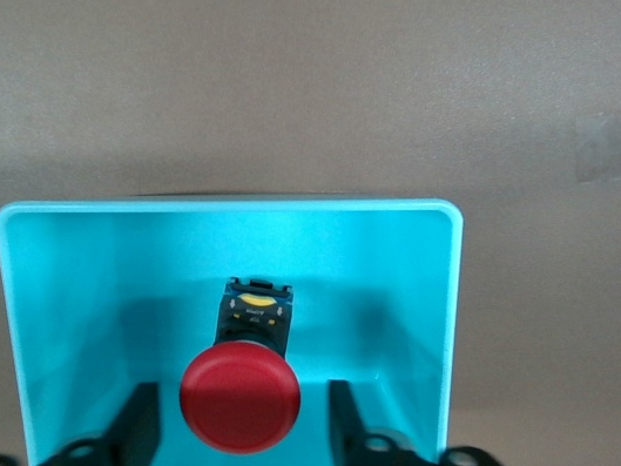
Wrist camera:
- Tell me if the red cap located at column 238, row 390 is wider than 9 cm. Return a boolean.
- False
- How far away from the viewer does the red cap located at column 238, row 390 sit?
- 14.0 cm
